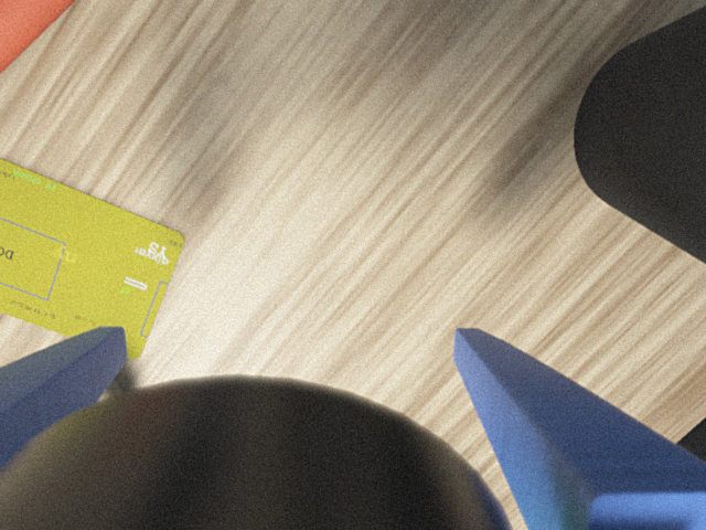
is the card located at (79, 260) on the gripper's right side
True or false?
false
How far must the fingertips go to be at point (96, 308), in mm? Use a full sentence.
Point (96, 308) lies roughly 86 mm from the fingertips.
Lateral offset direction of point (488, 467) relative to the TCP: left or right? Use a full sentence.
In the photo, point (488, 467) is found to the right of the gripper.
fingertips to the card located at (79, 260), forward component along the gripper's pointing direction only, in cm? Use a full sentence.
The approach-axis offset between the TCP and the card located at (79, 260) is 4.2 cm.
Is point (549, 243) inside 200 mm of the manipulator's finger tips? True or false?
true
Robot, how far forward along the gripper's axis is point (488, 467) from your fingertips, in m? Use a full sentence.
The fingertips would draw even with point (488, 467) after a forward move of 0.046 m.
